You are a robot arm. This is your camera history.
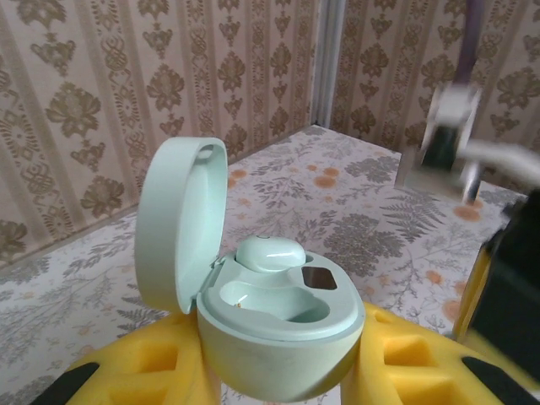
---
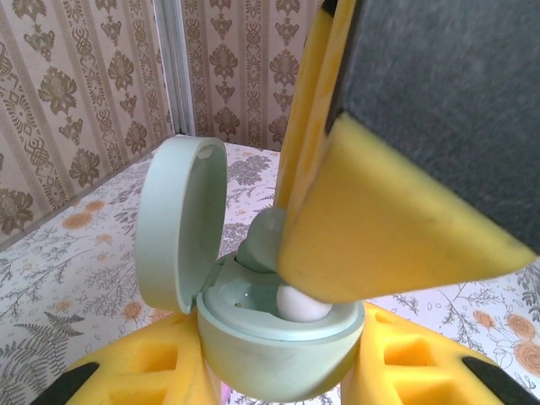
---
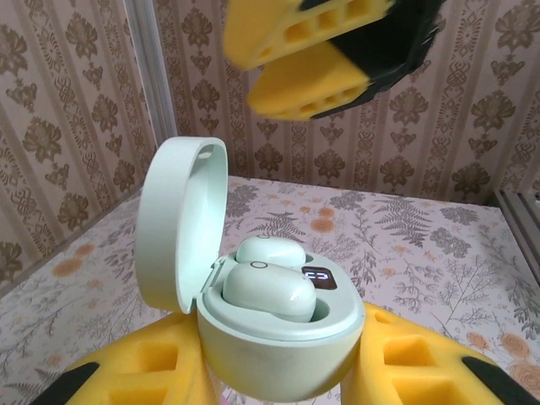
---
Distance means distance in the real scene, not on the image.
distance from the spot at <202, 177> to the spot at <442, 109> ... 0.622 m
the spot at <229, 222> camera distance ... 0.587 m
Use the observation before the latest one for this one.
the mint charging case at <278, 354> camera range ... 0.060 m
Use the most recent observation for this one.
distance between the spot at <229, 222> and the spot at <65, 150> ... 0.309 m
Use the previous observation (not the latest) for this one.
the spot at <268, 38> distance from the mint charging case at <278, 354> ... 0.691 m
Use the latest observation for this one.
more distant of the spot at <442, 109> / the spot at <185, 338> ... the spot at <442, 109>
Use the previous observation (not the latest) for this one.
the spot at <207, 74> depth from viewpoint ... 0.743 m
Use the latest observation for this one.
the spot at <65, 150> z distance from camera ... 0.562 m
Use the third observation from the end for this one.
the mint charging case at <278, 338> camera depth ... 0.061 m
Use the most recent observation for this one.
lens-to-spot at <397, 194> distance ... 0.712 m
